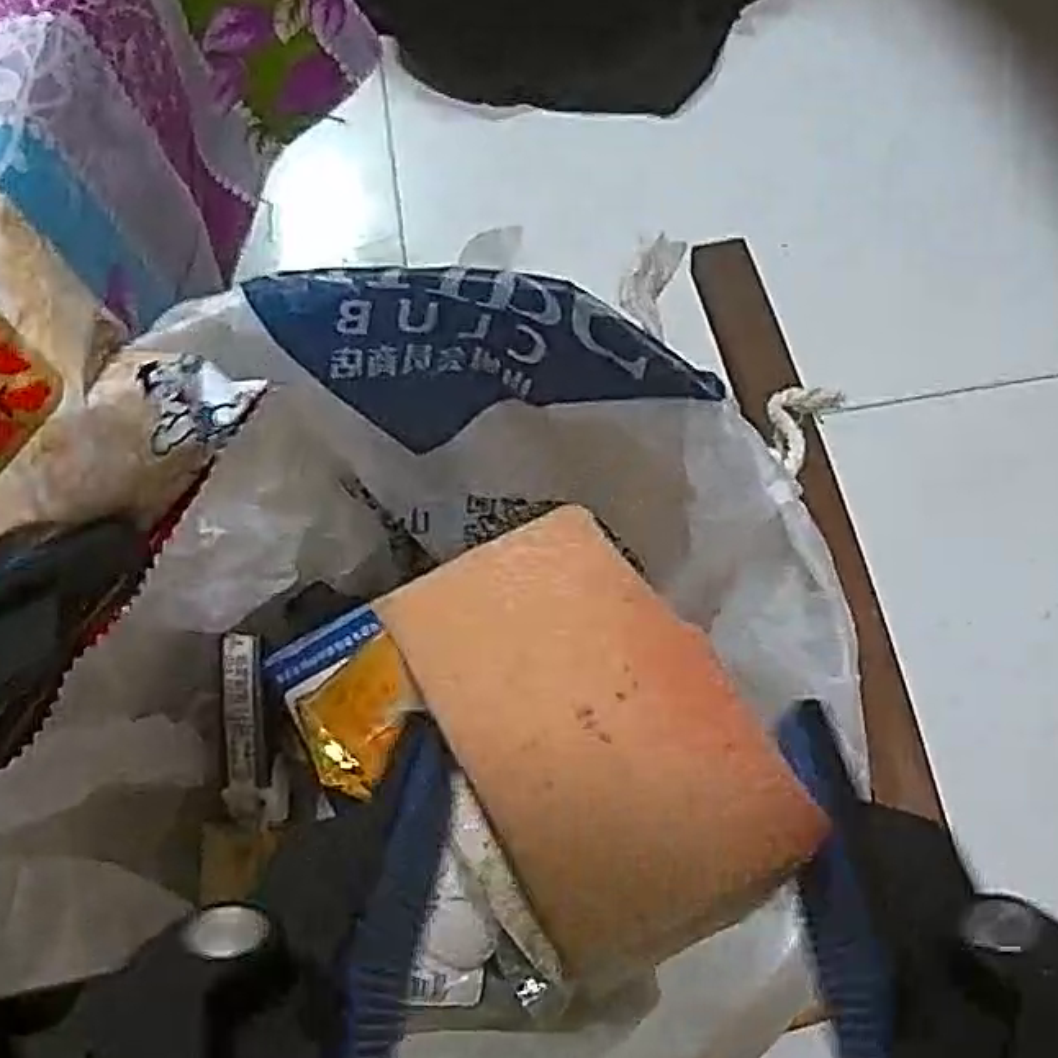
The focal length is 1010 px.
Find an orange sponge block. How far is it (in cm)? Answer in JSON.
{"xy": [649, 809], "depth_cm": 8.9}
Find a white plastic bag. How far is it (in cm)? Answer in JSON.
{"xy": [439, 403], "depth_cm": 28.6}
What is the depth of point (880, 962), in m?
0.072
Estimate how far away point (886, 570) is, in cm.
74.8
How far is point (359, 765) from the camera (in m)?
0.280
